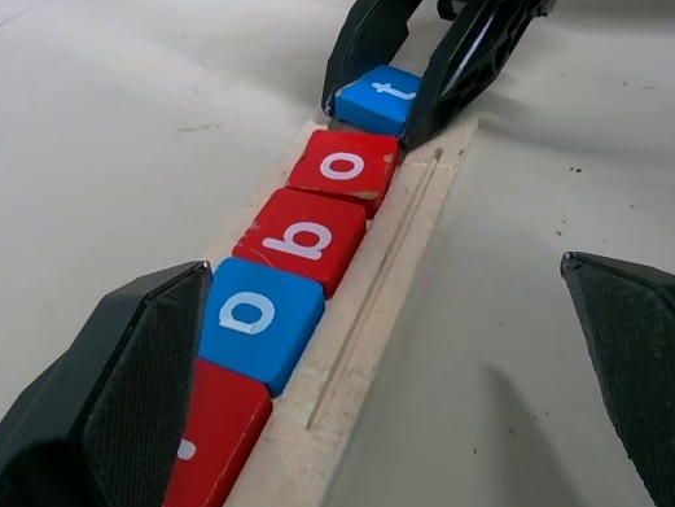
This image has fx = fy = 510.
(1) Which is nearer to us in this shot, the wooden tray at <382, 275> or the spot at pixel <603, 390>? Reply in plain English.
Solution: Looks like the spot at pixel <603, 390>.
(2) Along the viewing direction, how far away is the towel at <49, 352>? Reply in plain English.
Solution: The camera can't see the towel from here.
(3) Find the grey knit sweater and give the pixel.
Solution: I can't answer that: there isn't a grey knit sweater in the photo.
